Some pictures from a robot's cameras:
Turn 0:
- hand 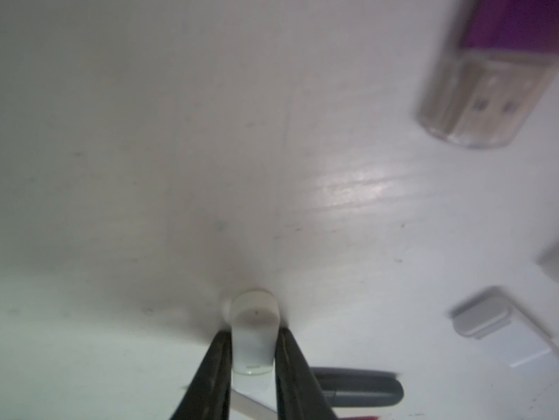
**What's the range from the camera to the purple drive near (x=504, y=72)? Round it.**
0.05 m

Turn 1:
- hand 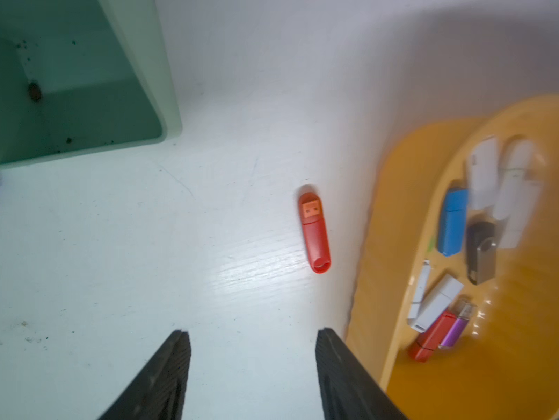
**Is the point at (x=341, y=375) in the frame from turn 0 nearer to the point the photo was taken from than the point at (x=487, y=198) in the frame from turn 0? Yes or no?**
no

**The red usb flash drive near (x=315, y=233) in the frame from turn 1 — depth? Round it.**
0.18 m

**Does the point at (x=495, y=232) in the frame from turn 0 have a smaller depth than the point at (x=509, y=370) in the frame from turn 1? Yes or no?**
yes

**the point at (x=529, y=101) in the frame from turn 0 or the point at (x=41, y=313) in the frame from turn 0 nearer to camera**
the point at (x=529, y=101) in the frame from turn 0

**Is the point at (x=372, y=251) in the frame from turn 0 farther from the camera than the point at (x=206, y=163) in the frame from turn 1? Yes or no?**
no

